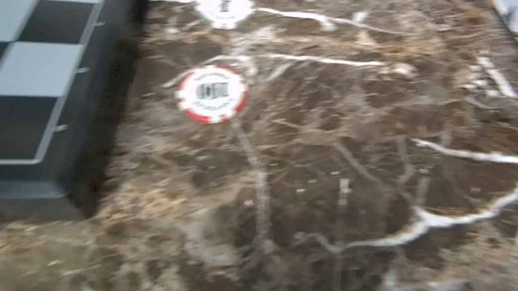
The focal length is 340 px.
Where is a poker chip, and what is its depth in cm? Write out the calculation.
Pixel: (211, 91)
Edges: (178, 102), (246, 85)
Size in pixels = sqrt((246 - 178)^2 + (102 - 85)^2) = 70 px
Actual size ≈ 4.0 cm
Depth = focal length * actual size / size in pixels = 340 * 4.0 / 70 = 19.4 cm
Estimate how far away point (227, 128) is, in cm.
19.1
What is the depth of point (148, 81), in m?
0.198
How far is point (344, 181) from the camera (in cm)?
18.6
